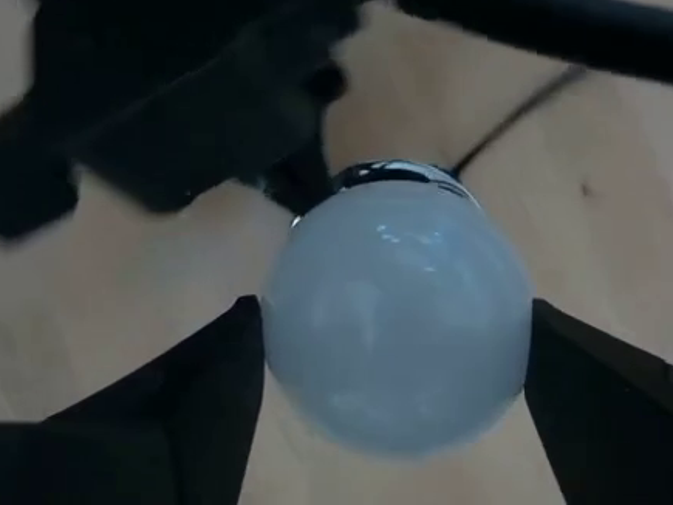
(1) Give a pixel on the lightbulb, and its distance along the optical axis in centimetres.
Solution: (396, 315), 9.7 cm
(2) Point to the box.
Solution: Not found
